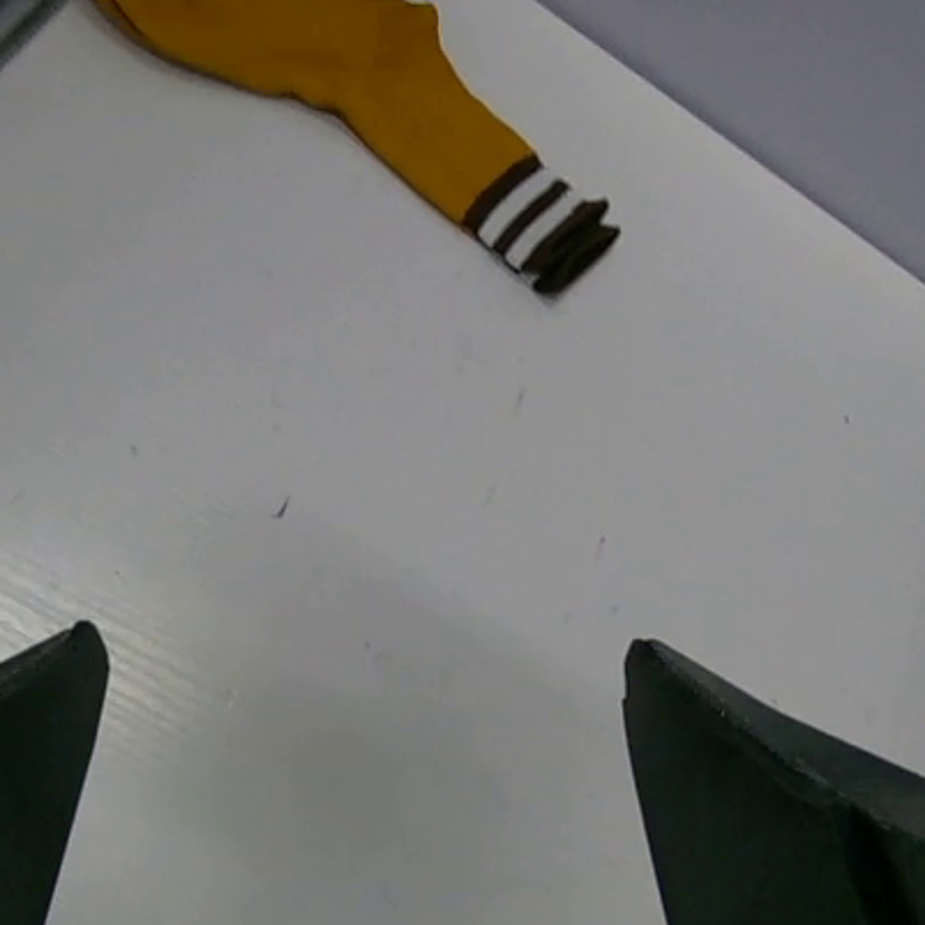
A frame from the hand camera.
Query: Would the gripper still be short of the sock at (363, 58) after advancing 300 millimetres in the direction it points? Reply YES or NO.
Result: YES
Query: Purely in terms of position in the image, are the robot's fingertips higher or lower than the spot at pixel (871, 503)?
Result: lower
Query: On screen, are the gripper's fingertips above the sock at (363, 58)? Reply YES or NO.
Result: NO
